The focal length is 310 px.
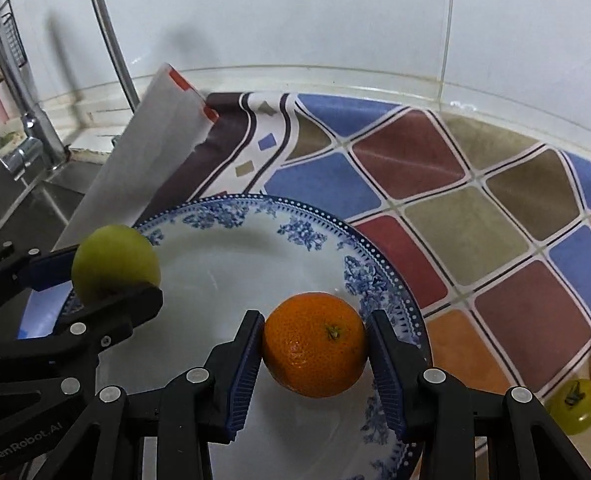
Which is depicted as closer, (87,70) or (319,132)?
(319,132)

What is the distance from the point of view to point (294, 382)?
10.1 centimetres

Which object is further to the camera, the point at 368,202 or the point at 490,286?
the point at 368,202

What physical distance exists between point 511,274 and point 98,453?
0.679 ft

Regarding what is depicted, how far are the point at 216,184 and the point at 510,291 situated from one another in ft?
0.72

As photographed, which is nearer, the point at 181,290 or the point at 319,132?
the point at 181,290

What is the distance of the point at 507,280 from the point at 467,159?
0.10 metres

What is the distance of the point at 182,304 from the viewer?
165mm

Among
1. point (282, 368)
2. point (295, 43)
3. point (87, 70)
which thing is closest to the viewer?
point (282, 368)

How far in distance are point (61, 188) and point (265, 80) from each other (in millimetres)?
305

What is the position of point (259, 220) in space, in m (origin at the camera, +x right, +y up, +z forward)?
(-0.022, 0.012, 0.189)

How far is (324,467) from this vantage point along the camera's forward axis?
102 millimetres

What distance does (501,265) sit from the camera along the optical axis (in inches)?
6.15

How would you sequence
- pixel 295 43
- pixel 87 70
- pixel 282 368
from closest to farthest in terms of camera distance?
1. pixel 282 368
2. pixel 295 43
3. pixel 87 70

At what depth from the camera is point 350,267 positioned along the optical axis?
15.9 centimetres

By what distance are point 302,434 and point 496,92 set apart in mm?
254

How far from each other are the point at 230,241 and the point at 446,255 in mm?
132

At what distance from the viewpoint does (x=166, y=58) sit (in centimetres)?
26.4

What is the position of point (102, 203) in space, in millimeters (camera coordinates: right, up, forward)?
(-144, 26, 194)

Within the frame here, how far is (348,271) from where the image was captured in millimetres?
158

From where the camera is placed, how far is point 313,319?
10.5 centimetres

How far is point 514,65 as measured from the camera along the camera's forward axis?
0.15 meters

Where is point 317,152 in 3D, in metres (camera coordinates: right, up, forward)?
(0.017, 0.071, 0.241)
